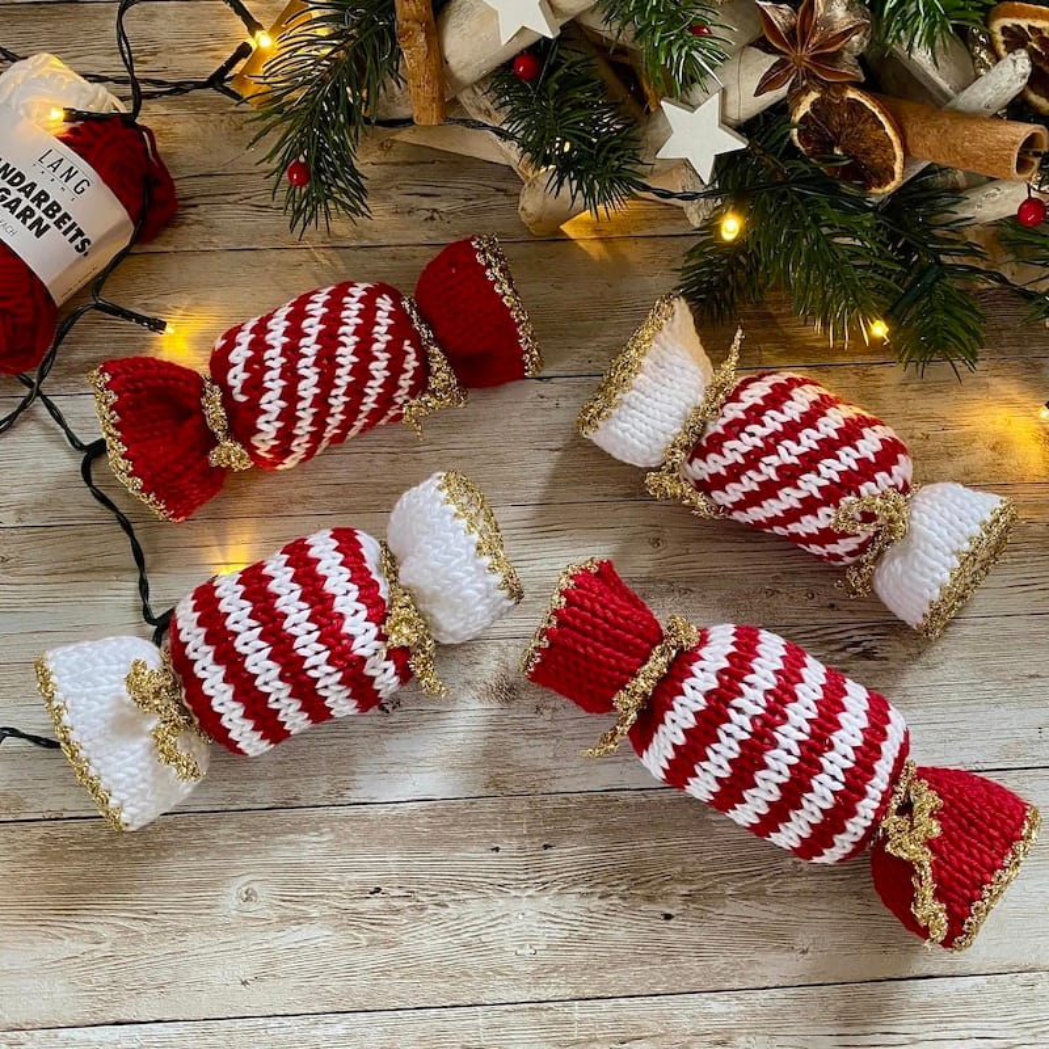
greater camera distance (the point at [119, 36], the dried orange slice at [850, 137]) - The point at [119, 36].
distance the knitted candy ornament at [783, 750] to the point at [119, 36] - 13.3 inches.
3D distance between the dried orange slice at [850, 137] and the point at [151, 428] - 9.5 inches.
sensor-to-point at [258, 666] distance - 20.0 inches.
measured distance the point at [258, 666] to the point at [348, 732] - 2.6 inches.
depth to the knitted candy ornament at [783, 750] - 20.0 inches.
